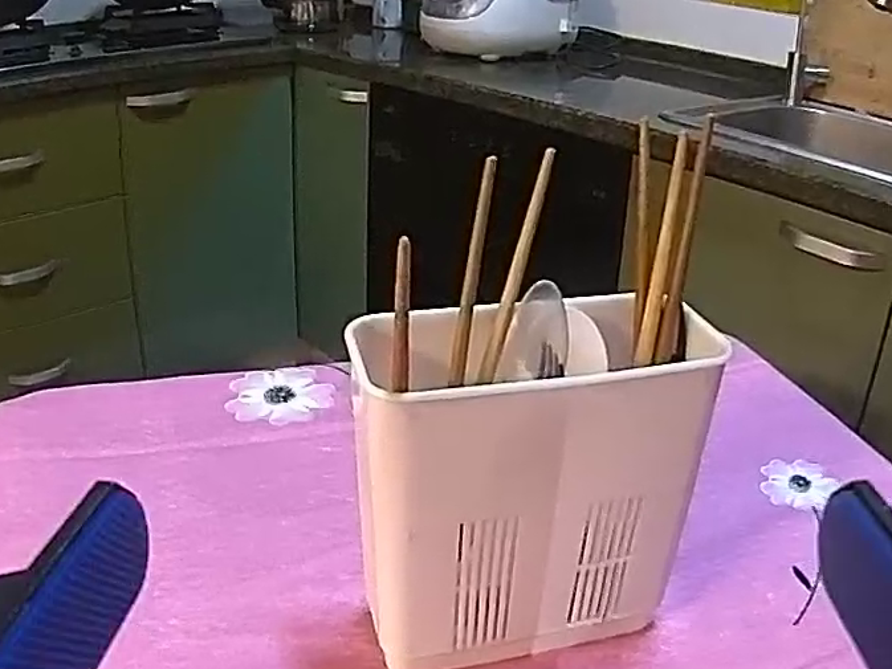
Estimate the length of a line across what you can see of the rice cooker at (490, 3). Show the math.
Real span ≈ 30.7 cm
Endpoints: (422, 3), (577, 3)
Span in pixels = 577 − 422 = 155 px
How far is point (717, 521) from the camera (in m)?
0.449
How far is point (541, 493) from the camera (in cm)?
30.7
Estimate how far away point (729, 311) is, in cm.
104.3
